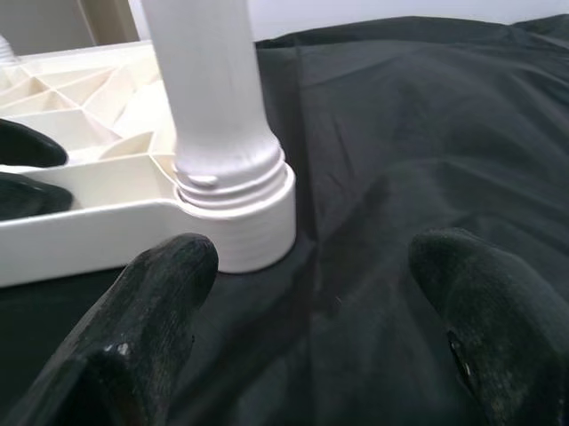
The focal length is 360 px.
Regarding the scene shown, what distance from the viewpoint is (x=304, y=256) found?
189 millimetres

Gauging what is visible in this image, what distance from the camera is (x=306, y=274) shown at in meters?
0.18

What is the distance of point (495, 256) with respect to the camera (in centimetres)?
7.4

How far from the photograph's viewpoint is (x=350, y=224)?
202 millimetres

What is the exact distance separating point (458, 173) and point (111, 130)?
0.859ft

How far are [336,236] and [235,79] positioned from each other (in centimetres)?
9.9

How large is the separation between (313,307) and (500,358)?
0.324 feet

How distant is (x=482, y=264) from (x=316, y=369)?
0.08 metres

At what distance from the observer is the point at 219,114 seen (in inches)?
5.68

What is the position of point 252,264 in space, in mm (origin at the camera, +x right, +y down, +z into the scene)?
(-15, 27, 178)

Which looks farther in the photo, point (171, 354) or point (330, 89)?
point (330, 89)

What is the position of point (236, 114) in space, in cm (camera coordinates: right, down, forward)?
(-1.9, -3.9, 14.7)

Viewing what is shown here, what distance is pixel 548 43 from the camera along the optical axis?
18.02 inches

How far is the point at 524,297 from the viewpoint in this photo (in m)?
0.06

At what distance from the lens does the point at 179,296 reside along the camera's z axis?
0.244ft

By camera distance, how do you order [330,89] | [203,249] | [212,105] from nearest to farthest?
[203,249]
[212,105]
[330,89]

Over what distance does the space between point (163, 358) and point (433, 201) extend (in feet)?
0.60

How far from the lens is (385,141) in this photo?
272 mm

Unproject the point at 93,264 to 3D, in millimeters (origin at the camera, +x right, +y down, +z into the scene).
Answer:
(-97, 29, 183)

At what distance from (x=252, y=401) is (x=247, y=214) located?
0.241ft

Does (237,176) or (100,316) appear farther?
(237,176)

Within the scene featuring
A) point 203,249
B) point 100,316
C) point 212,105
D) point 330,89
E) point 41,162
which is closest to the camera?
point 100,316

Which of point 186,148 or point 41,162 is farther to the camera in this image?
point 41,162
